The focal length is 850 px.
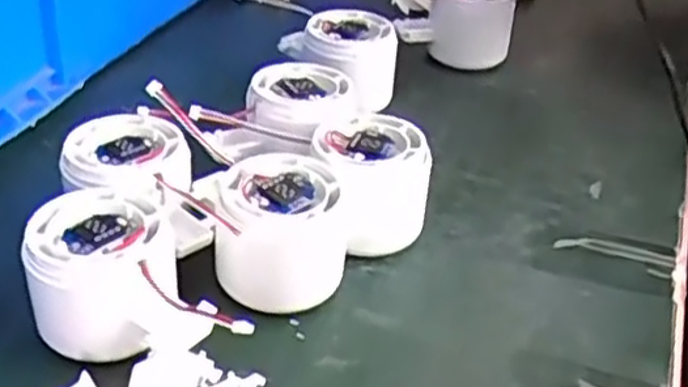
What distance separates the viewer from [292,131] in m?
0.42

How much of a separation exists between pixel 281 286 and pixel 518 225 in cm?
14.2

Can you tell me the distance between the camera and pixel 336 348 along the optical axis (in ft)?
1.19

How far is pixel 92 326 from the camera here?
1.104 feet

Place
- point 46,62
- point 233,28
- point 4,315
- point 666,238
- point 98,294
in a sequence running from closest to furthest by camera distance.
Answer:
point 98,294
point 4,315
point 666,238
point 46,62
point 233,28

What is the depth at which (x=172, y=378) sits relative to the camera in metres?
0.33

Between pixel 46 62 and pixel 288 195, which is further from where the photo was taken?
pixel 46 62

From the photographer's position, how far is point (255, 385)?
13.07 inches

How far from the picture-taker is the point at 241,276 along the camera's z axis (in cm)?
37.1

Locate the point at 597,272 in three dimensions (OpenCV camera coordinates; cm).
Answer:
(12.3, 3.9, 41.6)

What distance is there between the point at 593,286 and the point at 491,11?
247mm

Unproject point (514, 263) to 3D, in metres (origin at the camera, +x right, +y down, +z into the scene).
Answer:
(0.083, 0.034, 0.418)

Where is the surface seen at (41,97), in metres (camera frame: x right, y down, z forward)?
(-0.174, -0.055, 0.491)

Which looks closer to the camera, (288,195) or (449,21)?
(288,195)

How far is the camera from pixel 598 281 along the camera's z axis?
1.340ft

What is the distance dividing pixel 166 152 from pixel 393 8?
1.102 feet

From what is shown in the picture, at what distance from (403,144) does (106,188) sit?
140 mm

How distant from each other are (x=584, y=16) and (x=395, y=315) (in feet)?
1.55

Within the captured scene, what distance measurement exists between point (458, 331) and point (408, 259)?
2.02 inches

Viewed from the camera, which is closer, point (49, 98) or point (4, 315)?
point (4, 315)

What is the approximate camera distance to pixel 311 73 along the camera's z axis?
0.47 meters

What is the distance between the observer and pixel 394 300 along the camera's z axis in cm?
39.0

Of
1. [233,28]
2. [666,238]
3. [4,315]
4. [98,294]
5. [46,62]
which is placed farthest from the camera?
[233,28]
